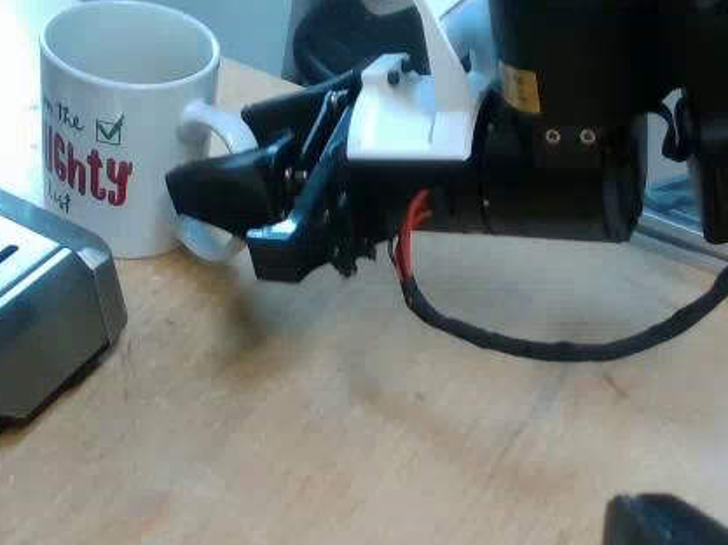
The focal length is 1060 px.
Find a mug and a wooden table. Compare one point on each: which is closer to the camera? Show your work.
Mug: pixel (126, 112), depth ≈ 45.2 cm
Wooden table: pixel (379, 514), depth ≈ 41.0 cm
Comparison: 41.0 < 45.2
Closer: wooden table
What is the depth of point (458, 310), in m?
0.511
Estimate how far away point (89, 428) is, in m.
0.425
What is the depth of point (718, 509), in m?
0.435
